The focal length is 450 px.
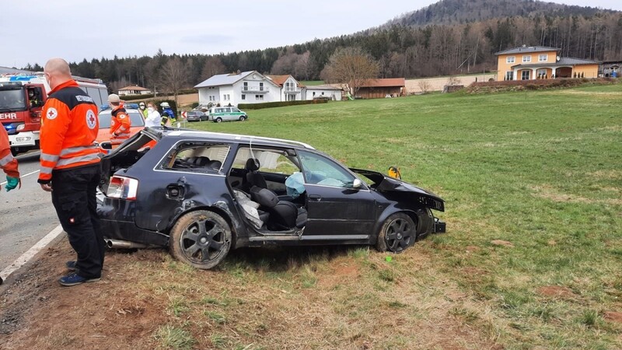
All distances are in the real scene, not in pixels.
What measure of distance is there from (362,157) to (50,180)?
461 inches

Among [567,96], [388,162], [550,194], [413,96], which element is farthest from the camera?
[413,96]

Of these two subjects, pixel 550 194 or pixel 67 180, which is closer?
pixel 67 180

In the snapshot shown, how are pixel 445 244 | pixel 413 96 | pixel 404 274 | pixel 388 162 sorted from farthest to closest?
pixel 413 96 → pixel 388 162 → pixel 445 244 → pixel 404 274

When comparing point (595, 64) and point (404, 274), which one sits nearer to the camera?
point (404, 274)

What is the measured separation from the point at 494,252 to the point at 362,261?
183 centimetres

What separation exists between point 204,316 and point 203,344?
0.33 meters

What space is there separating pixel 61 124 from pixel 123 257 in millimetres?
1595

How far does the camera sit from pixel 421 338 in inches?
142

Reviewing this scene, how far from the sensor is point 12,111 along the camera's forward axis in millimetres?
14781

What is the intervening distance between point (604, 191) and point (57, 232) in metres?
9.89

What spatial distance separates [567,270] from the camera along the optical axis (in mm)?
5121

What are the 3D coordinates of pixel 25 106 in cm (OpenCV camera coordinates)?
(-952, -229, 1492)

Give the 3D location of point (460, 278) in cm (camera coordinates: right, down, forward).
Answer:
(166, 115, 496)

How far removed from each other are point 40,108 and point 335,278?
1416cm

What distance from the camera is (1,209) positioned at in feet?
25.3

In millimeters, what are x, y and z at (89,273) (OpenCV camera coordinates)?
(-1938, 859, 3908)

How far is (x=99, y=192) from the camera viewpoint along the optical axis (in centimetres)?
495

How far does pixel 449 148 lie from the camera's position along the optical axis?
1648 centimetres

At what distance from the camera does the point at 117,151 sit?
18.2ft

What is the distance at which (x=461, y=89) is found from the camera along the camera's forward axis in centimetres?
5831

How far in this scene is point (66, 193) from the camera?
146 inches

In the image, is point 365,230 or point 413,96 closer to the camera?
point 365,230
